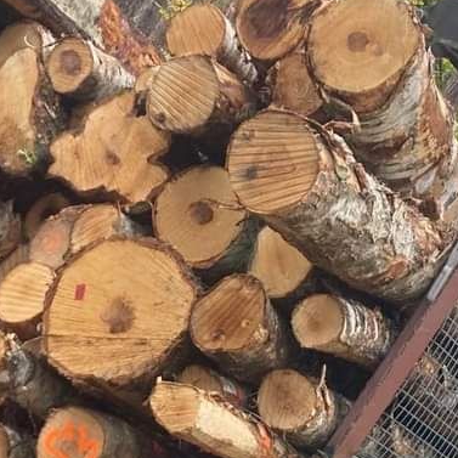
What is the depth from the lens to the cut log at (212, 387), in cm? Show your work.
Opposite edges: (179, 371), (248, 399)
Actual span across the line of sight ~ 24.0 cm
Span in the image = sqrt((248 - 179)**2 + (399 - 371)**2) = 74 px
Focal length ~ 1190 px
Depth = focal length * actual span / span in the image = 1190 * 24.0 / 74 = 385.9 cm
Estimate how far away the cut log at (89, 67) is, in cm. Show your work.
Opposite edges: (46, 76), (133, 76)
Actual span across the line of sight ~ 31.7 cm
Span in the image = 133 - 46 = 87 px
Depth = focal length * actual span / span in the image = 1190 * 31.7 / 87 = 433.6 cm
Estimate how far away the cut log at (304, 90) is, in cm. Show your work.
Opposite edges: (283, 57), (324, 124)
Actual span across the line of sight ~ 25.9 cm
Span in the image = sqrt((324 - 283)**2 + (124 - 57)**2) = 79 px
Depth = focal length * actual span / span in the image = 1190 * 25.9 / 79 = 390.1 cm
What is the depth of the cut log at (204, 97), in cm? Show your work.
Opposite edges: (143, 97), (253, 97)
Actual span across the line of sight ~ 35.7 cm
Span in the image = 253 - 143 = 110 px
Depth = focal length * actual span / span in the image = 1190 * 35.7 / 110 = 386.2 cm
